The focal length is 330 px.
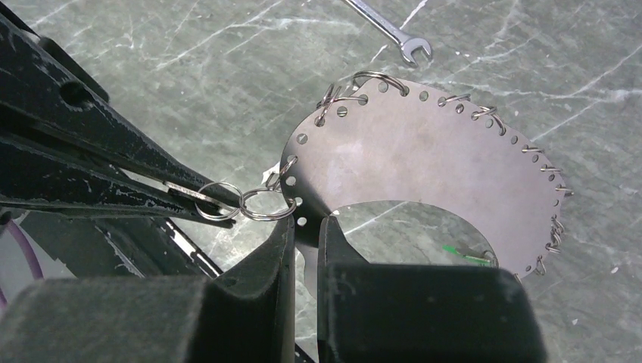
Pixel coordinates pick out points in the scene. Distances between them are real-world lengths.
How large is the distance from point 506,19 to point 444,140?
12.57 inches

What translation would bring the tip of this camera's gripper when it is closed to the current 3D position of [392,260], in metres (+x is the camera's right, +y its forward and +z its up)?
(0.076, 0.203, -0.068)

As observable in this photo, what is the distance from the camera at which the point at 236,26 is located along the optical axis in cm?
39.9

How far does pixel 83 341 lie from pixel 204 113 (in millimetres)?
392

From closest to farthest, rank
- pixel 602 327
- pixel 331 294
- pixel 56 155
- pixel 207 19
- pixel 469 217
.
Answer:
pixel 331 294
pixel 56 155
pixel 469 217
pixel 602 327
pixel 207 19

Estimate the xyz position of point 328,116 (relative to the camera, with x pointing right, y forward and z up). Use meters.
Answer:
(0.000, 0.130, 0.025)

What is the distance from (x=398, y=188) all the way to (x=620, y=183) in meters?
0.337

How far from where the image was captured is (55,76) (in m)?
0.096

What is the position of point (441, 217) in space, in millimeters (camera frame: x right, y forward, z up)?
(123, 353, -40)

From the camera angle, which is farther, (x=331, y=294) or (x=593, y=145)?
(x=593, y=145)

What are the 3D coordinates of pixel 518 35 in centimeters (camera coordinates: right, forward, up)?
(21.7, 36.9, 16.4)

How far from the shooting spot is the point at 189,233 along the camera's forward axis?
0.375 meters

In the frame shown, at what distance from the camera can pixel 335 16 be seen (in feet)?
1.278

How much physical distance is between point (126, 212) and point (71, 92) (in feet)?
0.149

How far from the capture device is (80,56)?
41.4 cm

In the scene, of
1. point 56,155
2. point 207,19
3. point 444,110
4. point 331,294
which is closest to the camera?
point 331,294

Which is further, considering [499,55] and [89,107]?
[499,55]

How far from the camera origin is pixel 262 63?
390mm

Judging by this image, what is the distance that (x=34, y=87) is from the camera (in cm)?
9.2

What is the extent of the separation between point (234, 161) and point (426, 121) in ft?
0.925

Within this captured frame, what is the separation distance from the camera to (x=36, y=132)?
98 mm

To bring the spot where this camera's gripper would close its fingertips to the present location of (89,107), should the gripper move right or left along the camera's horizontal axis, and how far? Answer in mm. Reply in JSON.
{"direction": "left", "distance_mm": 70}

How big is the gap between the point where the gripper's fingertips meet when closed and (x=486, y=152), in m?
0.086

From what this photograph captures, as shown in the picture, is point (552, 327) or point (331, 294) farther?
point (552, 327)

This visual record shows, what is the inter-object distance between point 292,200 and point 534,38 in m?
0.377

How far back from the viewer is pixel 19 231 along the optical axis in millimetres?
388

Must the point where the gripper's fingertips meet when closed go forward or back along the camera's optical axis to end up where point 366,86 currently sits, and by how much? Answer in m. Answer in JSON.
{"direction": "back", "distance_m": 0.019}
